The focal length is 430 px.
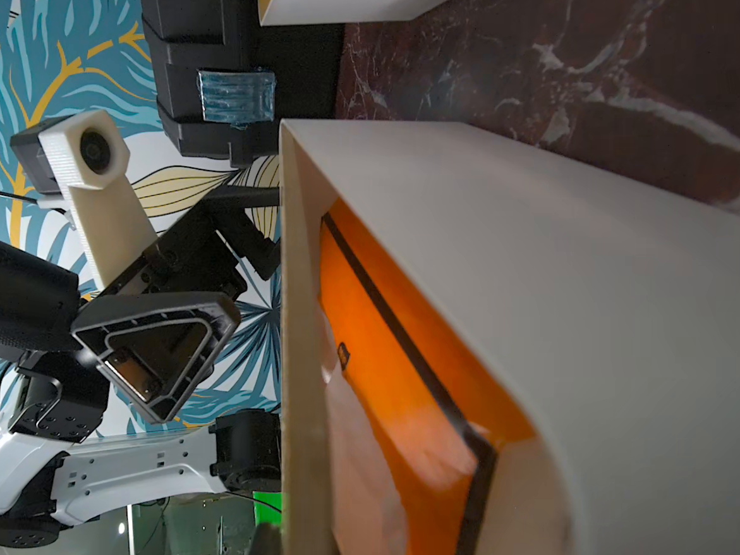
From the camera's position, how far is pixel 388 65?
0.323 metres

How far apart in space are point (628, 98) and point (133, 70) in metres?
0.621

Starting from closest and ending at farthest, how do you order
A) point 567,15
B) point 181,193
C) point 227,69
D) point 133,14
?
point 567,15
point 227,69
point 133,14
point 181,193

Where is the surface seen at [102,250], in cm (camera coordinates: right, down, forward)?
(-14.7, -1.4, 21.5)

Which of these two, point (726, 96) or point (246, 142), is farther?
point (246, 142)

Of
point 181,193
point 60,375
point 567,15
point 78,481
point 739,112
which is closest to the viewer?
point 739,112

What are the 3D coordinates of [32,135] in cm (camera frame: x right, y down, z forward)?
(-16.8, -6.6, 19.1)

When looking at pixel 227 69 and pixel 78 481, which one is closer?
pixel 227 69

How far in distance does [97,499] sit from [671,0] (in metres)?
0.572

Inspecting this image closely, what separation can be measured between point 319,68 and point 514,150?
301mm

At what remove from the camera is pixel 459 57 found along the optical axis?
237 millimetres

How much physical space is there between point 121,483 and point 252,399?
16.75 inches

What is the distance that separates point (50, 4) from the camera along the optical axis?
19.89 inches

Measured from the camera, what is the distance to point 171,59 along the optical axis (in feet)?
1.215

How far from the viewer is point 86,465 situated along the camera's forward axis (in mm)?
438

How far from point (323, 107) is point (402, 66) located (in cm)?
17.4

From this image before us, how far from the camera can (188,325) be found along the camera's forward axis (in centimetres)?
20.5

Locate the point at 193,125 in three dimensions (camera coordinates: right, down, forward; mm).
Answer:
(-180, -143, 415)

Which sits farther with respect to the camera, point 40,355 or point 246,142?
point 246,142

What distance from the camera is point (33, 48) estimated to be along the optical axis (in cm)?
51.3

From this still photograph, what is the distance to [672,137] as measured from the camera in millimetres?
139

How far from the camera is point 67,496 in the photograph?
415mm

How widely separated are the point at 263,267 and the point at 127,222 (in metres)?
0.089
